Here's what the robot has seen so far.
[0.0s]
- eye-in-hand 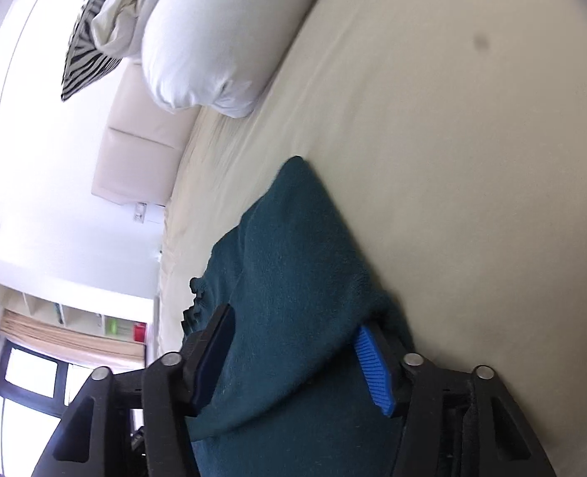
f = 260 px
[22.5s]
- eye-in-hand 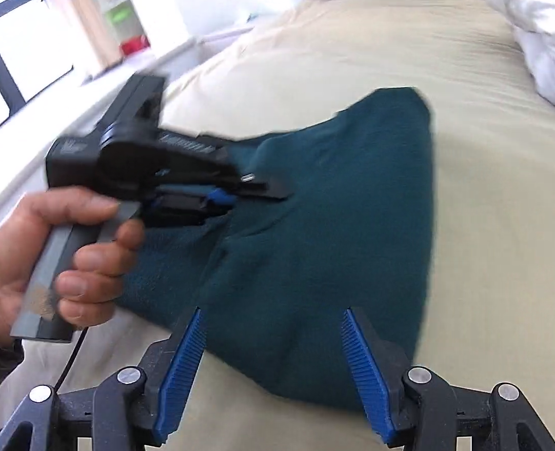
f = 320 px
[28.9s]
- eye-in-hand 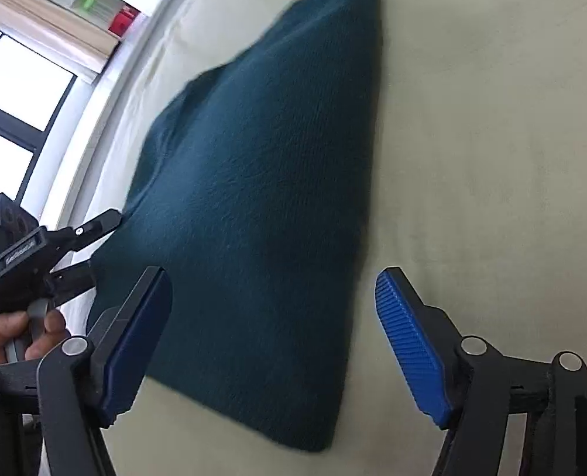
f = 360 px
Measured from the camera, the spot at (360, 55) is twenty-one centimetres away.
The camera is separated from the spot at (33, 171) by one hundred ninety-five centimetres.
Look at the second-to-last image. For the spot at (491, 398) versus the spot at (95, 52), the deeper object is the spot at (95, 52).
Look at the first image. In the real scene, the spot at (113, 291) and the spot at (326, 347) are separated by two hundred twenty centimetres, point to point.
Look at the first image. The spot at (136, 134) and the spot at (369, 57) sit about one hundred sixty centimetres from each other.
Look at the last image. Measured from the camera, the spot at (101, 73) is two hundred five centimetres away.
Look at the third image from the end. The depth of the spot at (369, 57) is seventeen centimetres.
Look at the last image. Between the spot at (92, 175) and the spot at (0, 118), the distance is one hundred thirty-seven centimetres.
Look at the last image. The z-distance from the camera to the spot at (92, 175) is one hundred twenty-seven centimetres.
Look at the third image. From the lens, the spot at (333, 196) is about nineteen centimetres away.
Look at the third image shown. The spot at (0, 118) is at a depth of one hundred seventy-six centimetres.
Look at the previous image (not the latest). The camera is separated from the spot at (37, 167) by one hundred eleven centimetres.
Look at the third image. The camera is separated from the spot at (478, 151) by fifteen centimetres.
